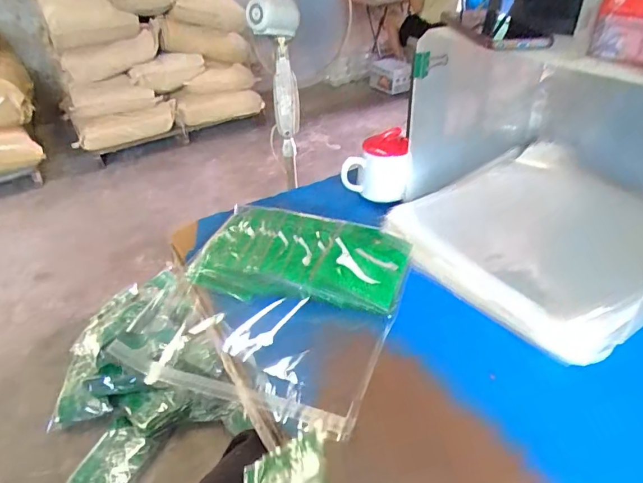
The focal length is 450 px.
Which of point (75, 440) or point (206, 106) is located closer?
point (75, 440)

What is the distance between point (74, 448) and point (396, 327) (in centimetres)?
113.6

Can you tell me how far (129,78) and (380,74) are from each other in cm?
147.5

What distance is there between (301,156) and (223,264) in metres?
1.972

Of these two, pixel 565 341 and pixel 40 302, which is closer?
pixel 565 341

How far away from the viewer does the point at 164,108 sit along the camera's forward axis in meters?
2.658

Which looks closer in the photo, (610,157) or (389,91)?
(610,157)

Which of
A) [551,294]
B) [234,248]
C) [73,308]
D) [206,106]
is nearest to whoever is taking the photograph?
[234,248]

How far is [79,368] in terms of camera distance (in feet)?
4.385

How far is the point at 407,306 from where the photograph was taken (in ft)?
1.865

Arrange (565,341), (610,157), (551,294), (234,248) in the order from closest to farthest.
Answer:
1. (565,341)
2. (234,248)
3. (610,157)
4. (551,294)

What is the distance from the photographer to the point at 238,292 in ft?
2.003

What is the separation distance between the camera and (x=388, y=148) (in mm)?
742

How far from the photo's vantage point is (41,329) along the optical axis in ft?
5.564

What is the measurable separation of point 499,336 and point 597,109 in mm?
424

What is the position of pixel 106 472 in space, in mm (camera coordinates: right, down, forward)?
(-540, 579, 1124)

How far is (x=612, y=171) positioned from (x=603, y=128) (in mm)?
91

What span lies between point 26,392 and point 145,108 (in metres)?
1.739

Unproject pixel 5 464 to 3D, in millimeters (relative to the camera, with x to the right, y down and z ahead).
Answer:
(-880, 622, 1245)

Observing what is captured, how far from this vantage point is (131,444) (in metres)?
1.170

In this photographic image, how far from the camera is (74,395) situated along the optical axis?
1.310 m

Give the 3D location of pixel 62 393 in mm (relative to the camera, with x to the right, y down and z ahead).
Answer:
(-770, 453, 1329)

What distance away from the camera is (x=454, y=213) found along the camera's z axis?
813mm
